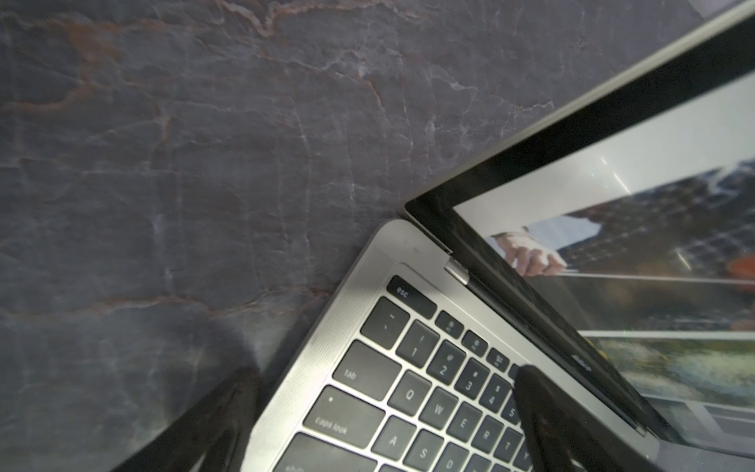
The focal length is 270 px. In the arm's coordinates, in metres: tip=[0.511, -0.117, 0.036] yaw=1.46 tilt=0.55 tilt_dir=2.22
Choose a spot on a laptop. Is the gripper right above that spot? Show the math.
Laptop: at (567, 259)
Going straight down, the gripper lands at: (368, 363)
Offset right in the image: about 0.060 m
Offset up in the image: about 0.041 m
Image right, in the arm's axes = (cos(yaw), sin(yaw)) = (cos(1.46), sin(1.46)) = (0.111, 0.994)
Image up, in the arm's axes = (-sin(yaw), cos(yaw)) = (-0.994, 0.111)
Move = offset right * image right + offset up * image up = 0.060 * (0.111, 0.994) + 0.041 * (-0.994, 0.111) = (-0.034, 0.064) m
Goal = tip + move = (0.511, -0.117) + (-0.034, 0.064) = (0.477, -0.053) m
Length of the move = sqrt((-0.034)^2 + 0.064^2) = 0.072 m
Lined up (within 0.02 m)? 0.072 >= 0.02, so no
